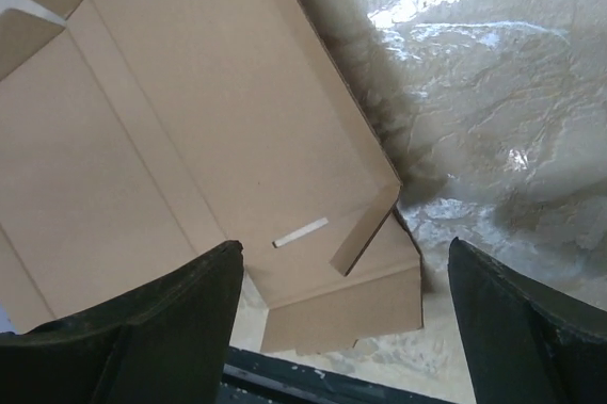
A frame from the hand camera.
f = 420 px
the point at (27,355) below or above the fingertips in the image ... below
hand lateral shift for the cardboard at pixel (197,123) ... 8.7 cm to the left
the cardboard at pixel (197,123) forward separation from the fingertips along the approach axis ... 11.0 cm
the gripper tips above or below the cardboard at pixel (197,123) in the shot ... below
